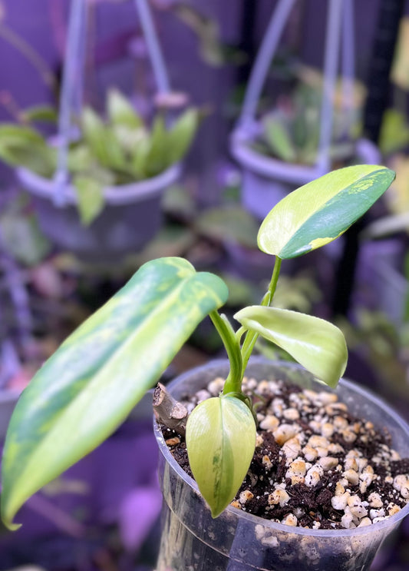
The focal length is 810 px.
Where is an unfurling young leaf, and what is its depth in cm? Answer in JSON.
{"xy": [219, 448], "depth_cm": 30.5}
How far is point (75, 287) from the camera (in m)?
0.985
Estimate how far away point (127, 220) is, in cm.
72.4
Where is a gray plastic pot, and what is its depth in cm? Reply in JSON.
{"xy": [110, 225], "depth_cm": 71.7}
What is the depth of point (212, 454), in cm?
30.4
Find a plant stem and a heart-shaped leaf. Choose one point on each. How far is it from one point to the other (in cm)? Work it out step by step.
Plant stem: at (266, 303), depth ≈ 35.2 cm
Heart-shaped leaf: at (322, 209), depth ≈ 33.9 cm
Offset across the image ≈ 4.5 cm
Depth offset = 35.2 - 33.9 = 1.3 cm
Total distance = sqrt(offset across the image^2 + depth offset^2) = sqrt(4.5^2 + 1.3^2) = 4.7 cm
